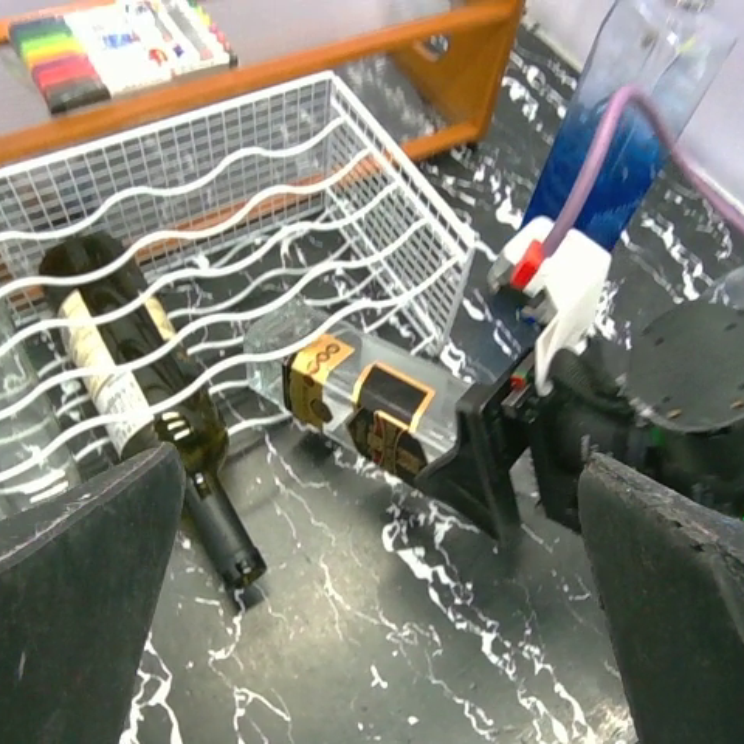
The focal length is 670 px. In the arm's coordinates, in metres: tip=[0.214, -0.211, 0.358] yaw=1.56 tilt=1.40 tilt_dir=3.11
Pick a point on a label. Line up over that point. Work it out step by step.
Label: at (309, 368)
Going straight down, the gripper lands at: (315, 664)
Offset right in the picture ≈ -0.016 m
Offset up in the picture ≈ 0.175 m
Picture right, in the arm's axes = (cos(yaw), sin(yaw)) = (cos(1.56), sin(1.56)) = (0.011, 1.000)
Picture up, in the arm's axes = (-sin(yaw), cos(yaw)) = (-1.000, 0.011)
Move = offset right × picture right + offset up × picture up = -0.016 × (0.011, 1.000) + 0.175 × (-1.000, 0.011) = (-0.175, -0.014) m
Target = tip + move = (0.214, -0.211) + (-0.175, -0.014) = (0.039, -0.225) m
Distance to move = √((-0.175)² + (-0.014)²) = 0.176 m
Lined up before the move (within 0.02 m)? 0.176 ≥ 0.02, so no
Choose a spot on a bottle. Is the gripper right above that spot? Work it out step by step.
Bottle: at (104, 344)
Going straight down, the gripper lands at: (315, 664)
Offset right in the picture ≈ -0.159 m
Offset up in the picture ≈ 0.194 m
Picture right, in the arm's axes = (cos(yaw), sin(yaw)) = (cos(1.56), sin(1.56)) = (0.011, 1.000)
Picture up, in the arm's axes = (-sin(yaw), cos(yaw)) = (-1.000, 0.011)
Move = offset right × picture right + offset up × picture up = -0.159 × (0.011, 1.000) + 0.194 × (-1.000, 0.011) = (-0.196, -0.157) m
Target = tip + move = (0.214, -0.211) + (-0.196, -0.157) = (0.018, -0.368) m
Distance to move = √((-0.196)² + (-0.157)²) = 0.251 m
Lined up (within 0.02 m)? 0.251 ≥ 0.02, so no
